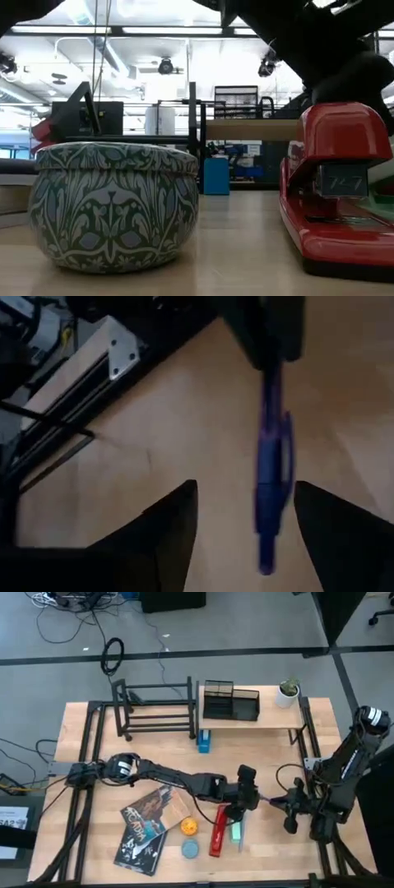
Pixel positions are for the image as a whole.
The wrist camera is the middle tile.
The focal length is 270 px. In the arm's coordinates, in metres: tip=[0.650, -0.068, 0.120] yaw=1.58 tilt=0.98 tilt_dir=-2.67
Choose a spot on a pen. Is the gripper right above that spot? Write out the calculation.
Pen: pixel (272, 472)
Going straight down, the gripper lands at: (250, 495)
Gap right in the image ≈ 0.011 m
Gap up in the image ≈ 0.008 m
Image right, in the arm's axes = (cos(yaw), sin(yaw)) = (cos(1.58), sin(1.58)) = (-0.009, 1.000)
Image up, in the arm's axes = (-sin(yaw), cos(yaw)) = (-1.000, -0.009)
Move = gap right * image right + gap up * image up = 0.011 * (-0.009, 1.000) + 0.008 * (-1.000, -0.009) = (-0.008, 0.011) m
Target = tip + move = (0.650, -0.068) + (-0.008, 0.011) = (0.642, -0.057) m
Length of the move = sqrt((-0.008)^2 + 0.011^2) = 0.014 m
Lined up (within 0.02 m)? 0.014 < 0.02, so yes
